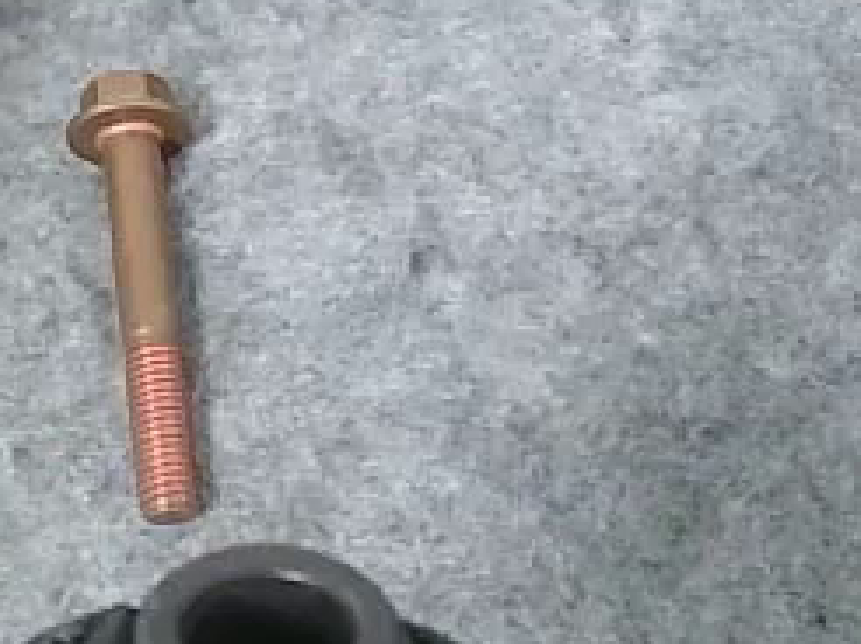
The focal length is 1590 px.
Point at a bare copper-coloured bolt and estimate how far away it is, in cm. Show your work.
Location: (131, 120)
Edge pixels: (127, 71), (140, 512)
Size in the image = sqrt((140 - 127)**2 + (512 - 71)**2) = 441 px
Real size ~ 7.2 cm
Distance from the camera = focal length * real size / size in the image = 1590 * 7.2 / 441 = 26.0 cm
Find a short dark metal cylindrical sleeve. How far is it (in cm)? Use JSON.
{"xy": [264, 642], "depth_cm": 13.0}
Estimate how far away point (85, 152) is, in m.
0.26
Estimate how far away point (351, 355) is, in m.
0.24
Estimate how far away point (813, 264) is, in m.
0.23
